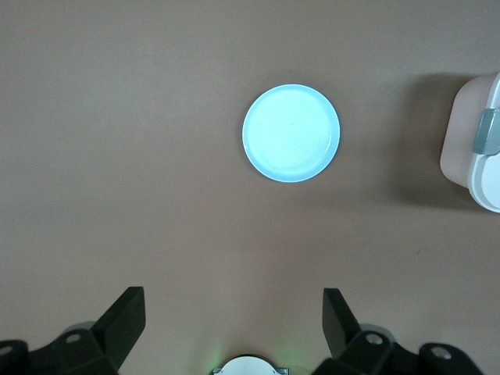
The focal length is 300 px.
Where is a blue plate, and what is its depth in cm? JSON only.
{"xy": [291, 125], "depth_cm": 58.8}
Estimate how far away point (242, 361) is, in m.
0.72
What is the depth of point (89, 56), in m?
0.58
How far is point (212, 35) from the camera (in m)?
0.56
